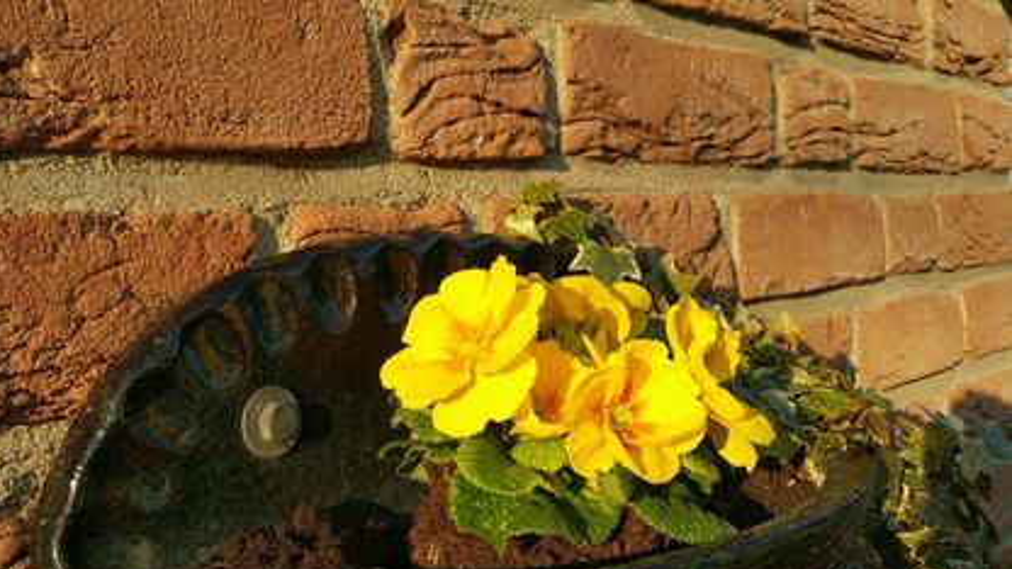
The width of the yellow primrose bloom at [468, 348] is 5 cm.
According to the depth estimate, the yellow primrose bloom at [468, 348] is 60 cm from the camera.
